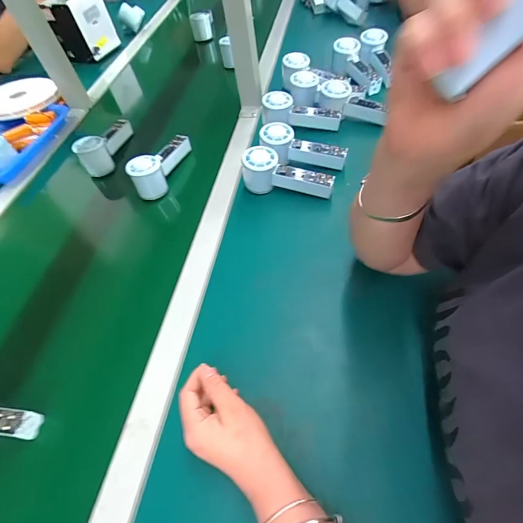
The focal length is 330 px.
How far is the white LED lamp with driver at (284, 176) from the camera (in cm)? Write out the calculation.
Endpoints: (241, 170), (334, 176)
Real span ≈ 15.8 cm
Apparent span = √((334 - 241)² + (176 - 170)²) = 93 px
Depth = focal length × real span / apparent span = 330 × 15.8 / 93 = 56.1 cm
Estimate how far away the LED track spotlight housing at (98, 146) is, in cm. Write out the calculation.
Endpoints: (77, 158), (133, 132)
Real span ≈ 12.7 cm
Apparent span = √((133 - 77)² + (158 - 132)²) = 62 px
Depth = focal length × real span / apparent span = 330 × 12.7 / 62 = 67.6 cm
